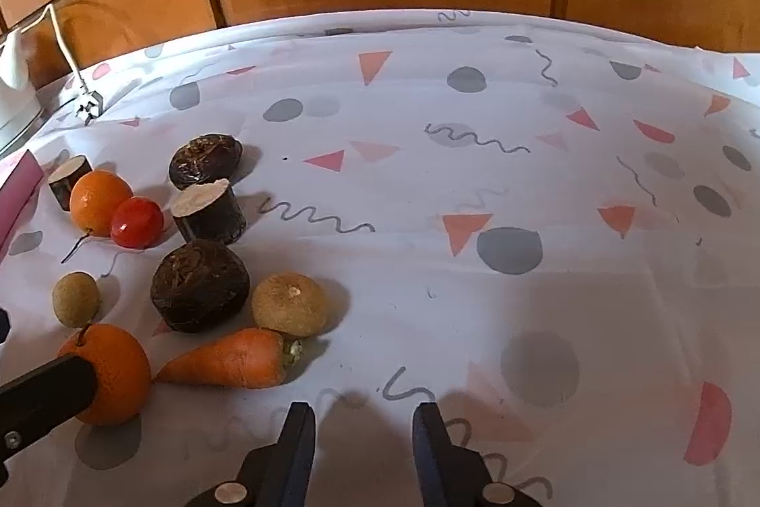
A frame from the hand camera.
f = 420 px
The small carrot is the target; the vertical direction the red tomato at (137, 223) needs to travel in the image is down.
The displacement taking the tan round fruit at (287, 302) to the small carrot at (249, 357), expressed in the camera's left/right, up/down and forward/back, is 1.2 cm to the left, 1.8 cm down and 1.0 cm back.
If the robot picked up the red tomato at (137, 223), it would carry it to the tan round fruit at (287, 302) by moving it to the right in the frame.
